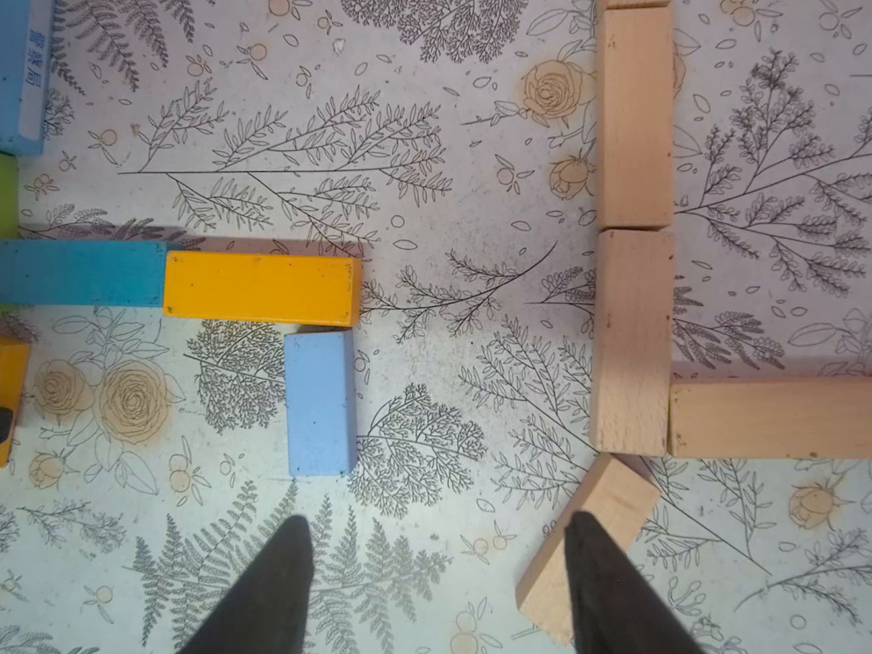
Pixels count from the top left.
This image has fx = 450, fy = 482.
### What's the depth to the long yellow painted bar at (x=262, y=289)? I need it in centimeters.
21.1

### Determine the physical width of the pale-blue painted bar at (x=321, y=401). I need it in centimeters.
3.2

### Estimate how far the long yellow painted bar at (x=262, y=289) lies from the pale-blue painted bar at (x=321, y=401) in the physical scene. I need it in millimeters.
56

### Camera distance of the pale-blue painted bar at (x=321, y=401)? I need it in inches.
8.1

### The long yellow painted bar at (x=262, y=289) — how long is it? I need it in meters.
0.094

